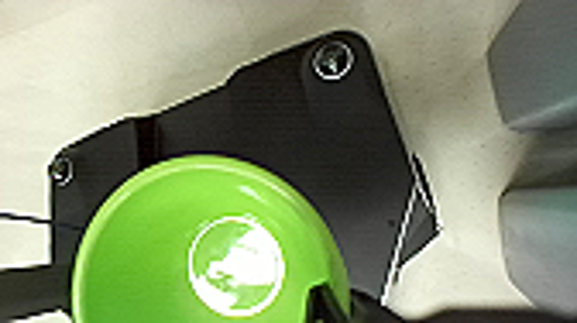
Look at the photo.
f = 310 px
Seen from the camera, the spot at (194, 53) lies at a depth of 0.826 m.
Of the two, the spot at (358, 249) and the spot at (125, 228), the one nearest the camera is the spot at (125, 228).
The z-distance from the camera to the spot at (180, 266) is 0.170 m.
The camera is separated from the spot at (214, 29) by 0.811 m.
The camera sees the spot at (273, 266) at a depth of 0.169 m.
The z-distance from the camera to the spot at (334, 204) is 0.399 m.
